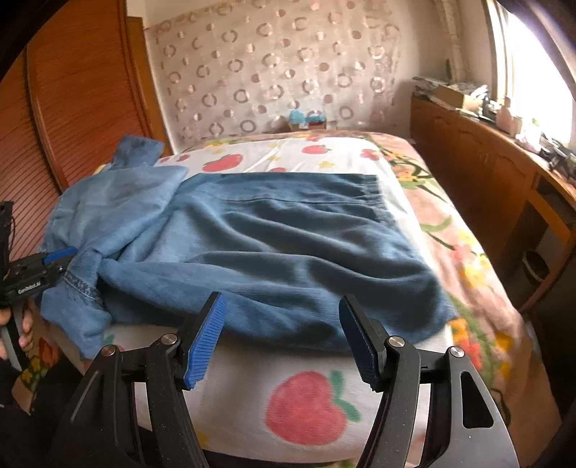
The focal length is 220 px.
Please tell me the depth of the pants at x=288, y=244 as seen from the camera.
around 0.190 m
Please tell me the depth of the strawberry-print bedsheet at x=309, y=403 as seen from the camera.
around 0.102 m
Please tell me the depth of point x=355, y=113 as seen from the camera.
around 1.720 m
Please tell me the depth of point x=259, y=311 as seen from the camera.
around 0.128 m
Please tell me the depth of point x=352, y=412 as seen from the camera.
around 0.093 m
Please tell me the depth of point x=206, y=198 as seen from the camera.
around 0.258 m
